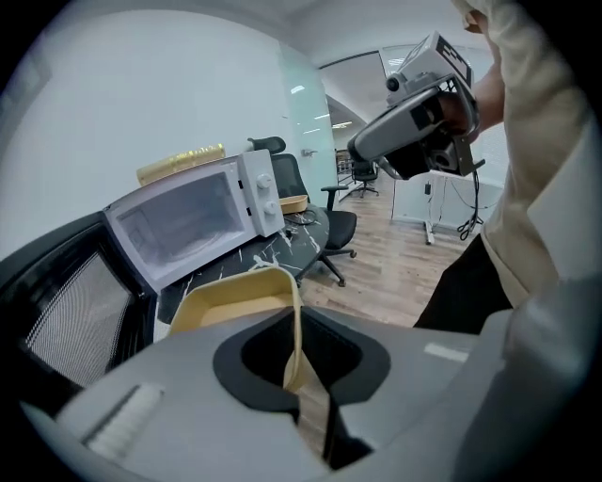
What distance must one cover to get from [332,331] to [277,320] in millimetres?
36

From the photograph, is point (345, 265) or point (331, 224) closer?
point (331, 224)

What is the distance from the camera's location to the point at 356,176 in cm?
302.6

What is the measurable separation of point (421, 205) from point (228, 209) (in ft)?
7.11

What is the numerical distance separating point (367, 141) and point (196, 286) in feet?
1.38

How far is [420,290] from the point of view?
34.06 inches

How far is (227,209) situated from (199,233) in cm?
15.8

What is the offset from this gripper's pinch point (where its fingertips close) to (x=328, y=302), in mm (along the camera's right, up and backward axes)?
(211, -420, -880)

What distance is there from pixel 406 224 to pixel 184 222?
2279 mm

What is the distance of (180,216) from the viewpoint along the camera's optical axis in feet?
1.39

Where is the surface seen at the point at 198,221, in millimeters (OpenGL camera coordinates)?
(-379, 65, -463)

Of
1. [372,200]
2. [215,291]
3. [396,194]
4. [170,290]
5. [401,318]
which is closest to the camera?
[215,291]

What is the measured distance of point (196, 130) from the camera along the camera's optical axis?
0.63 m

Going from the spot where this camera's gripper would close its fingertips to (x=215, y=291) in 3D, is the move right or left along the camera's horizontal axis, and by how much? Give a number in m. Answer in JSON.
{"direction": "left", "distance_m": 0.113}

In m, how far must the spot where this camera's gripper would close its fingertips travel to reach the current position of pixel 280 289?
0.05

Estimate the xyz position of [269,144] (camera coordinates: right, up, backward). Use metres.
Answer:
(-0.233, 0.742, -0.979)

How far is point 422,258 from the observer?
1.12m

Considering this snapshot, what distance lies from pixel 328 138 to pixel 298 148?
2.514 ft

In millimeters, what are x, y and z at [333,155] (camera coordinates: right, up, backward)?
(519, 1267, -1943)

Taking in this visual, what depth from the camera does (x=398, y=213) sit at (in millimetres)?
1776

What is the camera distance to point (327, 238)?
0.39 metres

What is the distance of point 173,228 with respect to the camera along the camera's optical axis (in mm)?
418

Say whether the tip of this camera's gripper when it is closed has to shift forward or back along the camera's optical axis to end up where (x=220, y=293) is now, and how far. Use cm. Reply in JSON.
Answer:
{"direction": "forward", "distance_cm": 4.9}

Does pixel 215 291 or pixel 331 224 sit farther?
pixel 331 224

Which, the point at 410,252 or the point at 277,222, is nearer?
the point at 277,222

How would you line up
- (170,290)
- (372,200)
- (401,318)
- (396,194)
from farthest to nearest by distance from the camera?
(372,200)
(396,194)
(401,318)
(170,290)

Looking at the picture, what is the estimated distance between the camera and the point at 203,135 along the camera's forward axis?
2.225 ft
